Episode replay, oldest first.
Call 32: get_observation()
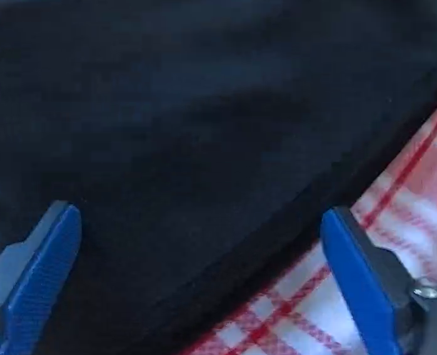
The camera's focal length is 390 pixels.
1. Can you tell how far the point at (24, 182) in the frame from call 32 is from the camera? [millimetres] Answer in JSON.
{"estimate_mm": 109}
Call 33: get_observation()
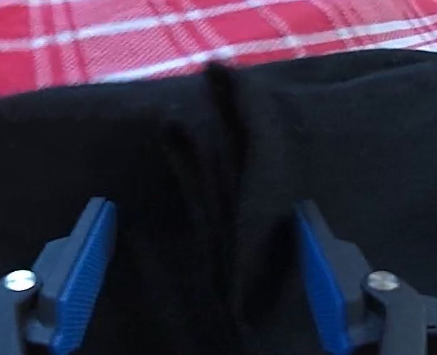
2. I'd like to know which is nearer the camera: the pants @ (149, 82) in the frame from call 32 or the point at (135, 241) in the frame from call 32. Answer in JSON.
{"estimate": "point at (135, 241) in the frame from call 32"}
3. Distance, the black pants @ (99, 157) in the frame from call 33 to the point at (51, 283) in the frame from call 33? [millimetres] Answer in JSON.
{"estimate_mm": 53}
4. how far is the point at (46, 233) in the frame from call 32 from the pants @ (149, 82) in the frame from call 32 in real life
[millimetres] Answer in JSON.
{"estimate_mm": 71}
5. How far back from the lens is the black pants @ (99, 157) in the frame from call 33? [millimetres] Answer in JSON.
{"estimate_mm": 120}
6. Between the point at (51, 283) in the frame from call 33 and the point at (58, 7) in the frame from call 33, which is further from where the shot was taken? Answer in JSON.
{"estimate": "point at (58, 7) in the frame from call 33"}
